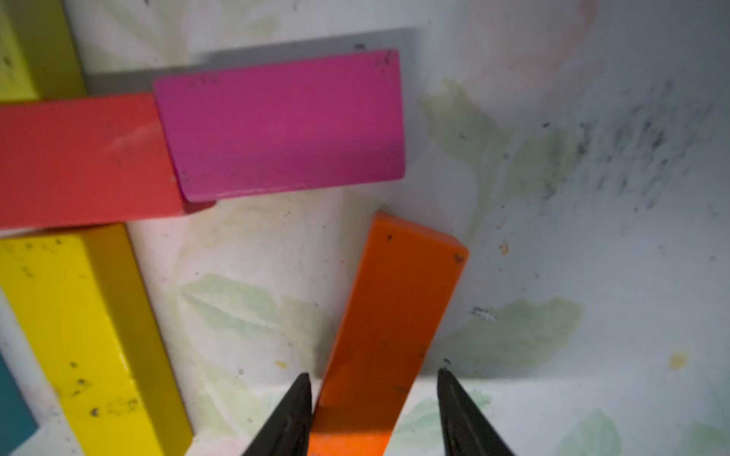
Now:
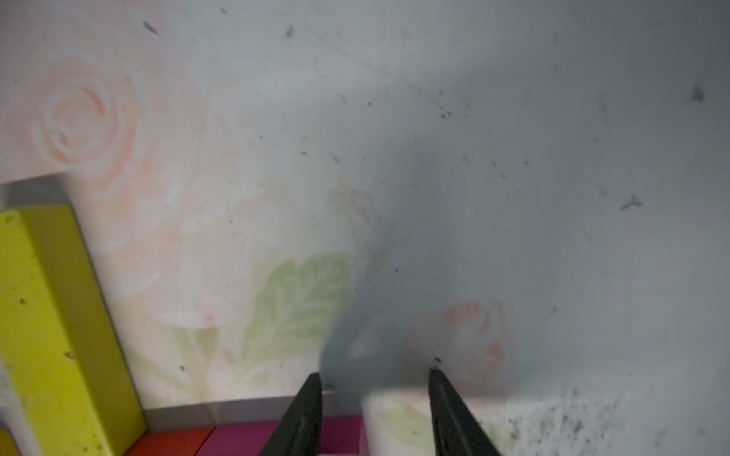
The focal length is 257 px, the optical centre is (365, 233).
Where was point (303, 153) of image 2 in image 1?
out of view
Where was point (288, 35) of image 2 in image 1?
out of view
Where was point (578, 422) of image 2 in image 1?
[661, 133]
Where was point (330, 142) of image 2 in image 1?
out of view
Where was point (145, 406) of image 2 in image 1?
[89, 68]
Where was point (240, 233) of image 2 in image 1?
out of view
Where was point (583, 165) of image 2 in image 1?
out of view
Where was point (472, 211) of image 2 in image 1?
out of view
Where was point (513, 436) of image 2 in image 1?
[581, 149]
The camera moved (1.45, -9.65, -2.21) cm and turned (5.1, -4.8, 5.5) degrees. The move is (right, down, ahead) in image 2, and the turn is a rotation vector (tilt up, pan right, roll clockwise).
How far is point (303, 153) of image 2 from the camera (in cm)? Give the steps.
Match in image 1: out of view, so can't triangulate
Estimated depth ≈ 8.4 cm
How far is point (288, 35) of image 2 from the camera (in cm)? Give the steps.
Match in image 1: out of view, so can't triangulate
Estimated depth ≈ 7.8 cm
